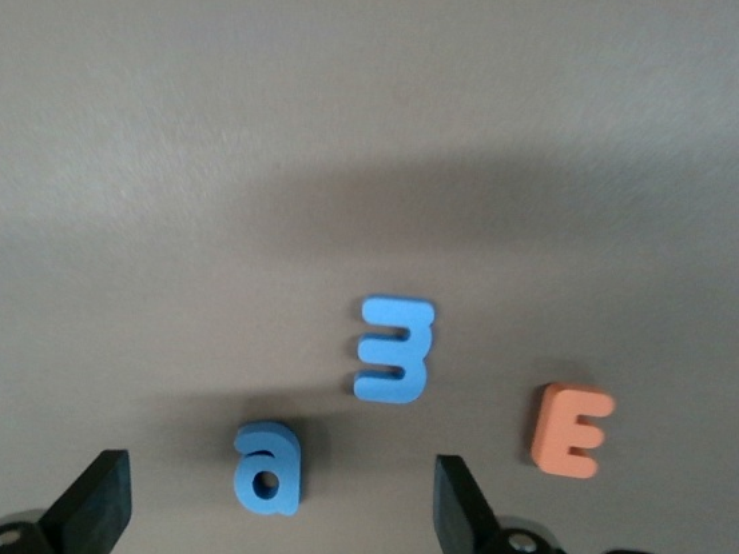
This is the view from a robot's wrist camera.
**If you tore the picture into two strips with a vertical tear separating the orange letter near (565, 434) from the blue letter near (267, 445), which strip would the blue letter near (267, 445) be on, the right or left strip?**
left

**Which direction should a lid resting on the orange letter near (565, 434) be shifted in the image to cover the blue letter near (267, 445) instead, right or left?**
left

